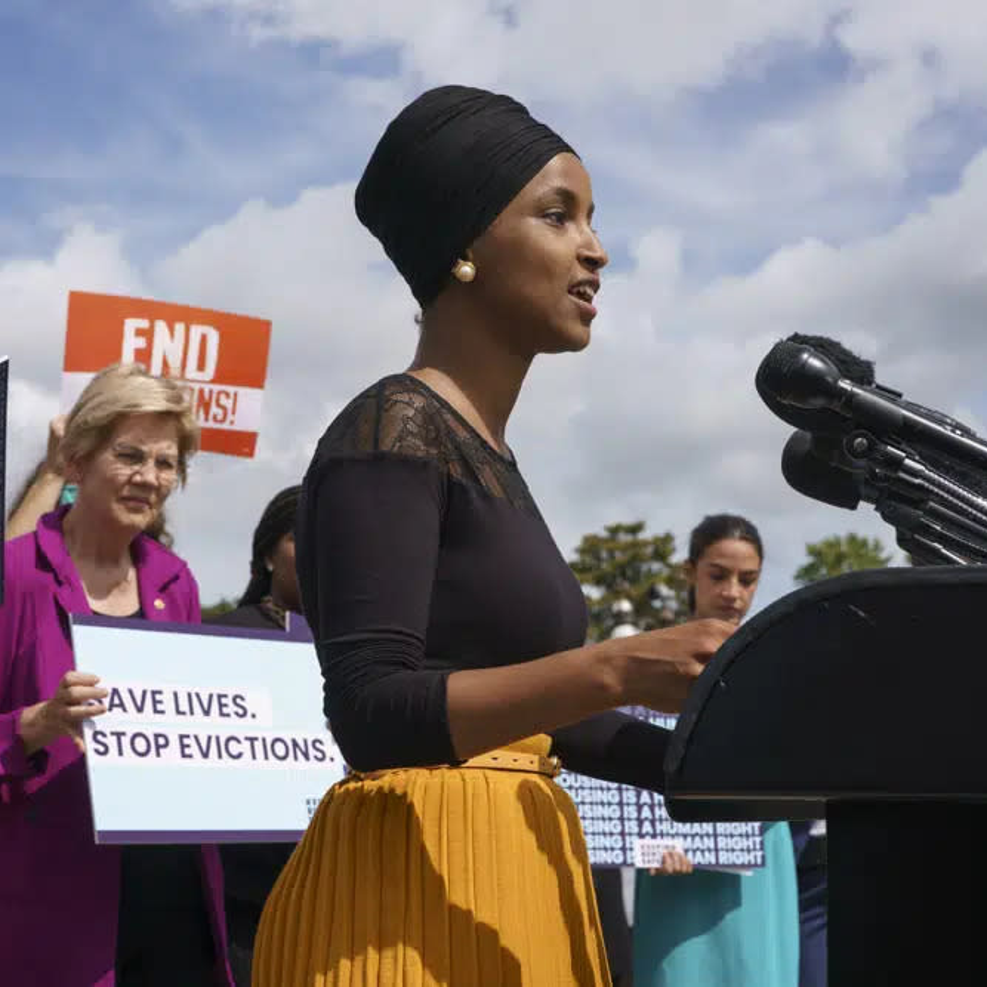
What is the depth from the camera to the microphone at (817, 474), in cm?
219.5
